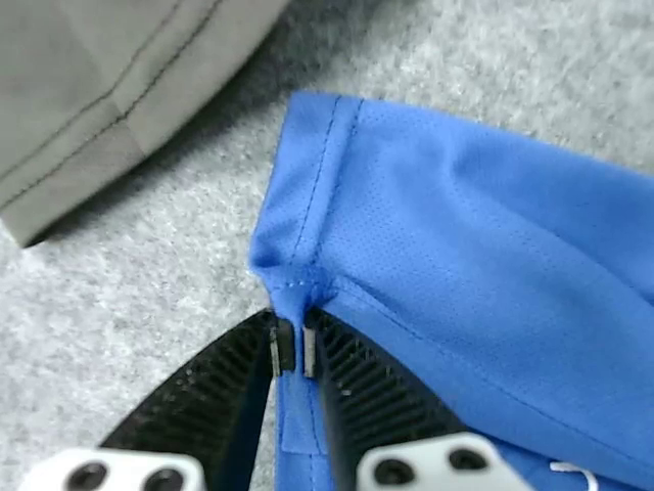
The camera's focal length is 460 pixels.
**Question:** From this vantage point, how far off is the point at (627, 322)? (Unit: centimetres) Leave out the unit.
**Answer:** 12.3

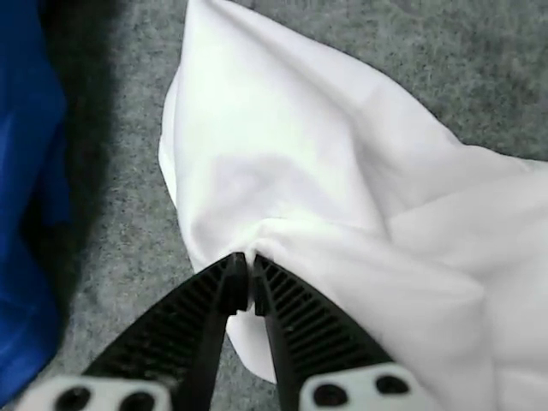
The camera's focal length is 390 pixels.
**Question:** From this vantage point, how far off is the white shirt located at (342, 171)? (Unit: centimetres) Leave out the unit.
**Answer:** 12.3

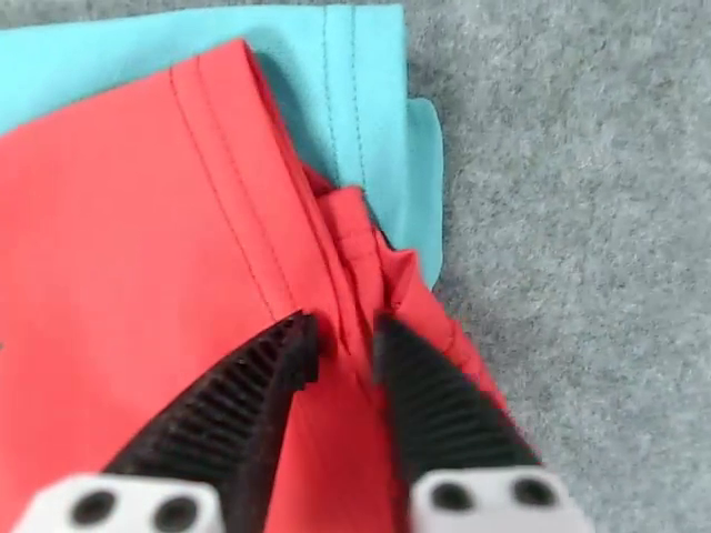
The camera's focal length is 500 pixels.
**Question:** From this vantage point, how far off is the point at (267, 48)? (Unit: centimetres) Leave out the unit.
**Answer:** 12.7

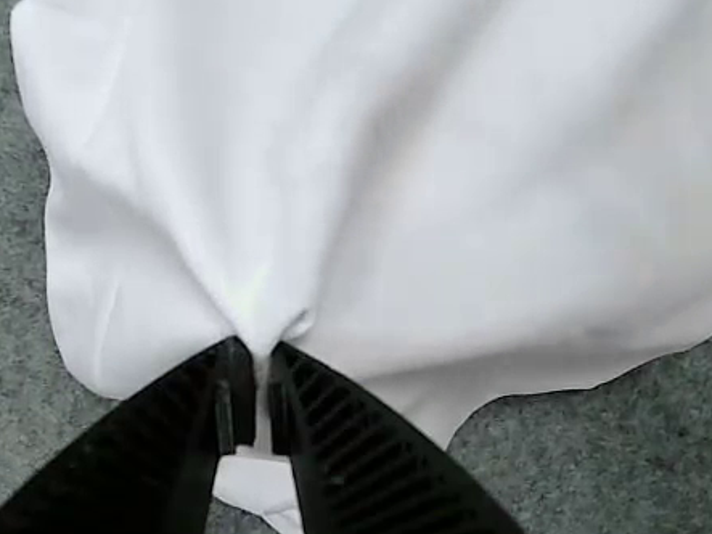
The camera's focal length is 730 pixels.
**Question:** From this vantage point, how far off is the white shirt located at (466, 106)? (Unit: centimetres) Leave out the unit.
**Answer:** 15.8

